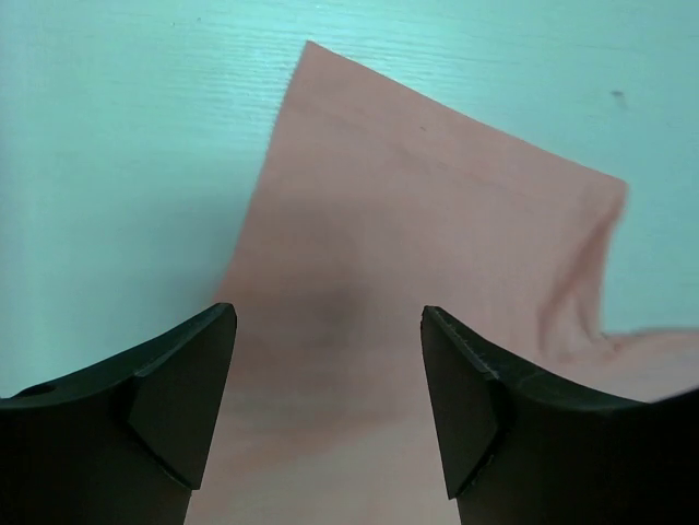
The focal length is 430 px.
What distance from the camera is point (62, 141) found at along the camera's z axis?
0.198 metres

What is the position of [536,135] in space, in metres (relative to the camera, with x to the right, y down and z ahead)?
(0.102, -0.069, 0.223)

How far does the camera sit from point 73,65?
19.2 centimetres

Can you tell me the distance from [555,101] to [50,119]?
0.247 m

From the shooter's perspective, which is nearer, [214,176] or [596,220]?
[214,176]

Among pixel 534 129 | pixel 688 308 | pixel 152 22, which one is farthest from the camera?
pixel 688 308

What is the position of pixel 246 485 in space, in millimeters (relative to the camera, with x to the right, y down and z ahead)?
(-55, 127, 248)

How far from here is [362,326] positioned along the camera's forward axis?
0.767 feet

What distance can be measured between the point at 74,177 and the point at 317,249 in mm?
121

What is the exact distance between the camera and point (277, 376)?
9.27 inches

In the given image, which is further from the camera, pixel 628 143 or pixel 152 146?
pixel 628 143

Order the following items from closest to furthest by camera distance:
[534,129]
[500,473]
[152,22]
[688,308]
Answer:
[500,473], [152,22], [534,129], [688,308]

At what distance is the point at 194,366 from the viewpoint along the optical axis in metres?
0.113

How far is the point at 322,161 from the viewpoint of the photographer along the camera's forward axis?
213 mm

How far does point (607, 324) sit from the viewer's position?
9.92 inches

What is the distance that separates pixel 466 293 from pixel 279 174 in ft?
0.393

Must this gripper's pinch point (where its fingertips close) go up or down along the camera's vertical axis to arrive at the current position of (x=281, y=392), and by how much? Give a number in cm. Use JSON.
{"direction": "down", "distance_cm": 5.3}

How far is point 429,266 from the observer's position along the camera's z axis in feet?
0.759

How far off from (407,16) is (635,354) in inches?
9.18

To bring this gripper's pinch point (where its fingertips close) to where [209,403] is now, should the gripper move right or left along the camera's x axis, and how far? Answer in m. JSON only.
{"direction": "left", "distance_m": 0.033}

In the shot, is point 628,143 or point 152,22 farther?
point 628,143

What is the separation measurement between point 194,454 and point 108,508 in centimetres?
3.8

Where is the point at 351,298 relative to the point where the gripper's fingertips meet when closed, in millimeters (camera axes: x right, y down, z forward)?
(11, 0, 80)

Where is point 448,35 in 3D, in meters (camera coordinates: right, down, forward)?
(0.052, -0.113, 0.208)

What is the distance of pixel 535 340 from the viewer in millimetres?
249

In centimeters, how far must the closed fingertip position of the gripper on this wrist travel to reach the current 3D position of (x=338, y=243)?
7.8

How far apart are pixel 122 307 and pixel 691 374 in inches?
13.28
